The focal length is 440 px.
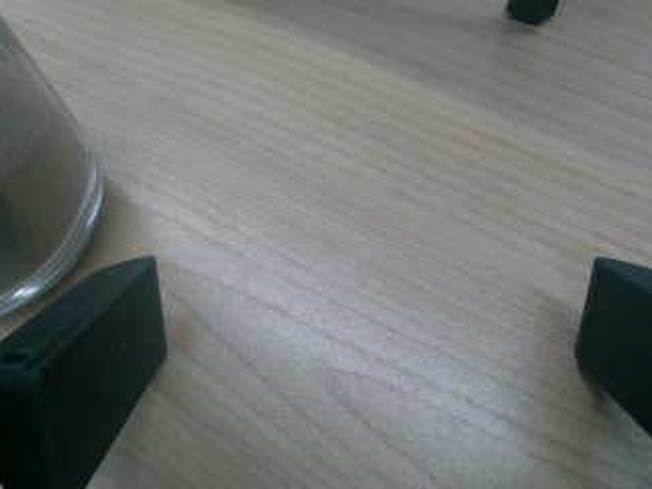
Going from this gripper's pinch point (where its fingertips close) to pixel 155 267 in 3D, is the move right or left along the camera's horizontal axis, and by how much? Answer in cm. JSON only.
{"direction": "left", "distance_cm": 4.3}

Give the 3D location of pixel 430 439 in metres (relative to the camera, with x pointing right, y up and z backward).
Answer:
(0.025, -0.047, -0.106)

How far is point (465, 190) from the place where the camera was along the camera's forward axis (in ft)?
0.450

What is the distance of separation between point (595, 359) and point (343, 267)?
65 mm

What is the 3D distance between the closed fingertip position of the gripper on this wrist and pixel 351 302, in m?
0.014

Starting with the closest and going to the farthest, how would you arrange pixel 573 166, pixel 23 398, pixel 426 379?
pixel 23 398, pixel 426 379, pixel 573 166

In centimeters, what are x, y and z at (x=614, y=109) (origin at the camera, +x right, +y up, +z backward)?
(10.0, 4.7, -15.1)

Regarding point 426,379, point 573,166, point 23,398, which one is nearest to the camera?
point 23,398

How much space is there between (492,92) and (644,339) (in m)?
0.107

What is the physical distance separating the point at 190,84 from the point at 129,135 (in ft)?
0.095

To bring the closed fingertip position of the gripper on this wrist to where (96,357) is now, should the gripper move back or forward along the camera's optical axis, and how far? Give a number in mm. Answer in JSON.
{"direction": "back", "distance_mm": 45}

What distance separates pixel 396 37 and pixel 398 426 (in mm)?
138

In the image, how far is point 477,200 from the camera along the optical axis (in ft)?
0.445

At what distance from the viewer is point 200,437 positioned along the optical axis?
0.107 m

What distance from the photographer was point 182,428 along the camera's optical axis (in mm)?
108

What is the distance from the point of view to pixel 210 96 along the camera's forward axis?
0.157 m

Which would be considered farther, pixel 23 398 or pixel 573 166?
pixel 573 166

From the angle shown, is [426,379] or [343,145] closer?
[426,379]

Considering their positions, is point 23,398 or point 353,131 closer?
point 23,398

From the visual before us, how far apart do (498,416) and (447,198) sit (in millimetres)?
63

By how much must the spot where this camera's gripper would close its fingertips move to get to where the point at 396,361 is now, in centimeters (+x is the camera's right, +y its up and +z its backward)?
(0.8, -2.4, -0.2)

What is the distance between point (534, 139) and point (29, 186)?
146 mm

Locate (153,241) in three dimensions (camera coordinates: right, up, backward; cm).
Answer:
(-5.1, 0.1, -13.1)

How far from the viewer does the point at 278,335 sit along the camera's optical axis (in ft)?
0.387

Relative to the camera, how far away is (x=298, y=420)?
108 millimetres

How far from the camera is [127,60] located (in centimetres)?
16.6

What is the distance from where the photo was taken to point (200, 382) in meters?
0.113
